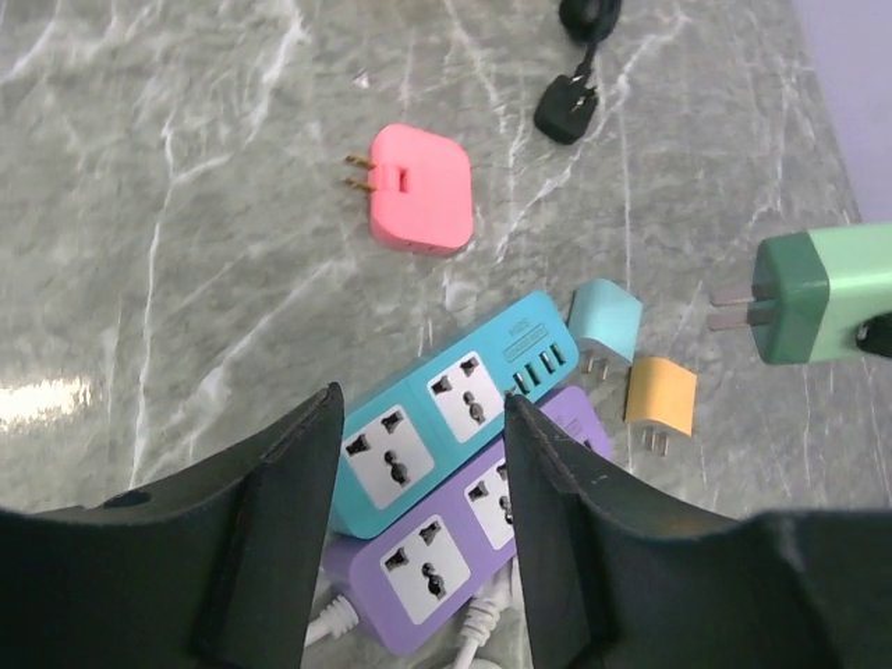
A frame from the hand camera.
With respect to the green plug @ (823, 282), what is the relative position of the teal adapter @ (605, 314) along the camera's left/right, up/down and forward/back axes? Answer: left by 1.1 centimetres, then down by 0.2 centimetres, then forward by 17.4 centimetres
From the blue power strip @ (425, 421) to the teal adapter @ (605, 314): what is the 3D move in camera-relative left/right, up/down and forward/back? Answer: right by 10.5 centimetres, then up by 5.2 centimetres, then forward by 7.9 centimetres
